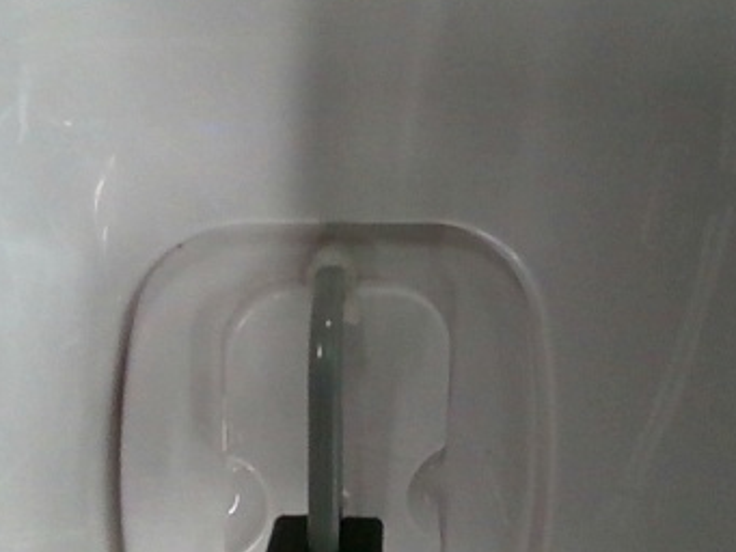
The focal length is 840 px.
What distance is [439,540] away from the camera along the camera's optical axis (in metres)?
0.234

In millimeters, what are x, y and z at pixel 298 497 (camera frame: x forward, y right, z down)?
(220, -18, 58)

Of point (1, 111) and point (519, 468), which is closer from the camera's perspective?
point (1, 111)

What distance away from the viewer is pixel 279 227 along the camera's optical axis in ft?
0.698

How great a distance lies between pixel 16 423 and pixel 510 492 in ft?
0.436

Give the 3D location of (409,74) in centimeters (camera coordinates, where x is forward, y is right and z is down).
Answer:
(21.0, 1.0, -5.1)

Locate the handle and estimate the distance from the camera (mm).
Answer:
[326,374], 196 mm

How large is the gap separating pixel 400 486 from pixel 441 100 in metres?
0.104

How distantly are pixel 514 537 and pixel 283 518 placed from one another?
0.329 ft

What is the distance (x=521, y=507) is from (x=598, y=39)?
13.0 centimetres

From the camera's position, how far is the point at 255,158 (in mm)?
209

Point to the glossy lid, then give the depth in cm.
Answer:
[5,158], 20.1 cm

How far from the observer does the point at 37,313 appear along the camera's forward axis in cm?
20.7

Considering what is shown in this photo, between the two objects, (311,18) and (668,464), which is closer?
(311,18)

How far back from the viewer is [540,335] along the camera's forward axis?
230 millimetres

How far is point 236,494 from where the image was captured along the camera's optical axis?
0.717ft

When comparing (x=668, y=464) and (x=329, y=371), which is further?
(x=668, y=464)

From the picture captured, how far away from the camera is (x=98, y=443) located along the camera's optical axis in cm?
21.5

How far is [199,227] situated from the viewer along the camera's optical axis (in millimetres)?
211
